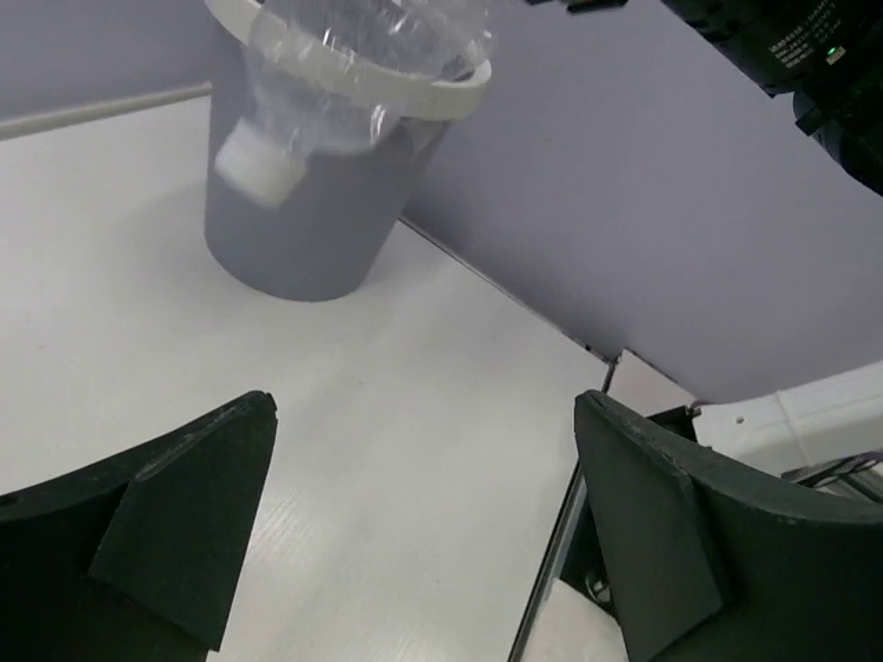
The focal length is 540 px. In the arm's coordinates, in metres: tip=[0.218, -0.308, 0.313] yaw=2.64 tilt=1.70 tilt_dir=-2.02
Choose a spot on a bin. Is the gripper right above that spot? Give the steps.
Bin: pixel (311, 248)
Spot straight below the gripper: below the picture
Offset right in the picture ≈ -0.045 m
Offset up in the picture ≈ 0.352 m
Picture right, in the arm's axes = (cos(yaw), sin(yaw)) = (cos(2.64), sin(2.64)) = (-0.877, 0.481)
Picture up, in the arm's axes = (-sin(yaw), cos(yaw)) = (-0.481, -0.877)
Move = offset right × picture right + offset up × picture up = -0.045 × (-0.877, 0.481) + 0.352 × (-0.481, -0.877) = (-0.130, -0.330) m
Goal = tip + move = (0.218, -0.308) + (-0.130, -0.330) = (0.088, -0.638) m
Length of the move = √((-0.130)² + (-0.330)²) = 0.355 m
Lined up (within 0.02 m)? 0.355 ≥ 0.02, so no
